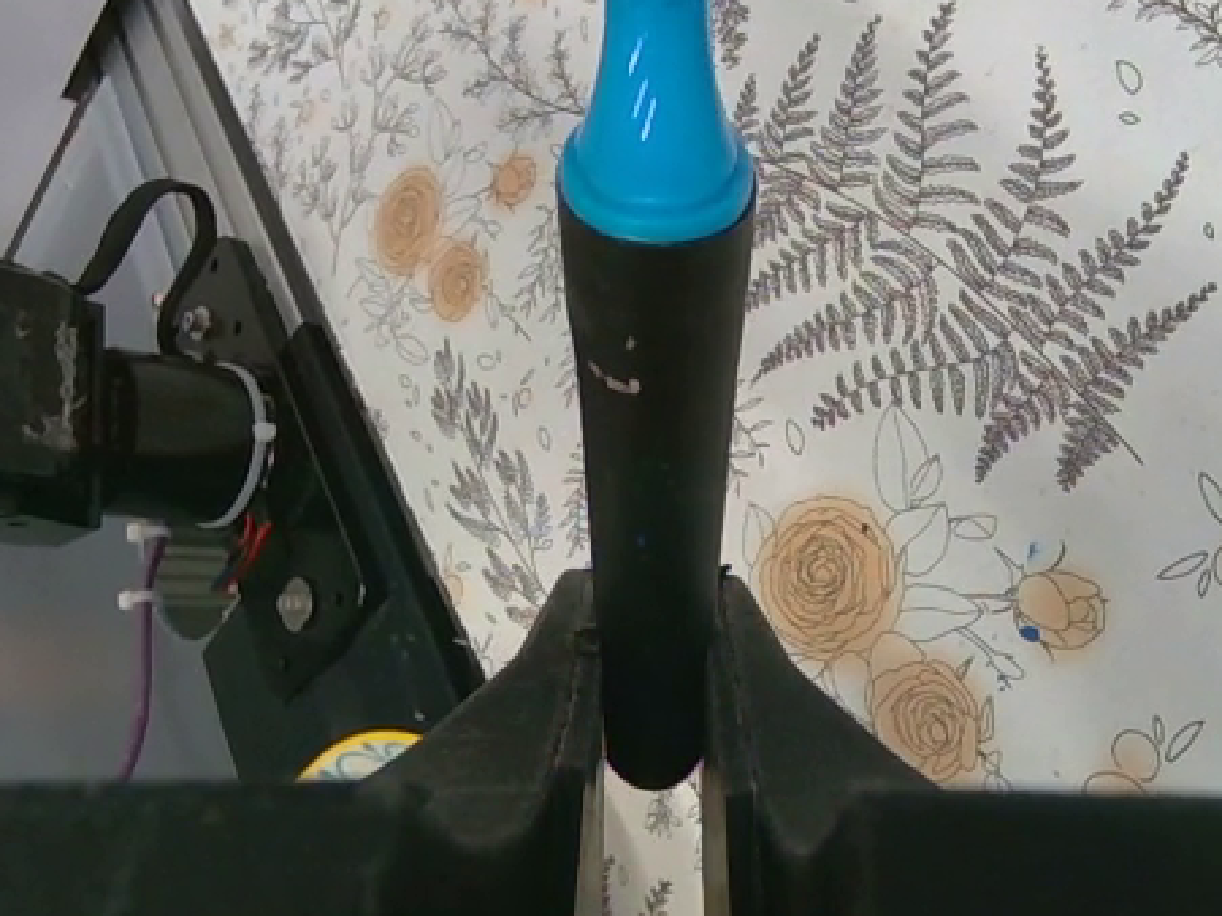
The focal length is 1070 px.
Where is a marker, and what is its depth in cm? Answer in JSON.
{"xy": [657, 180], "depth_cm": 8.1}
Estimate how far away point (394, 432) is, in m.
0.37
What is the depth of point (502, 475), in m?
0.34
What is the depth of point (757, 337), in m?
0.28
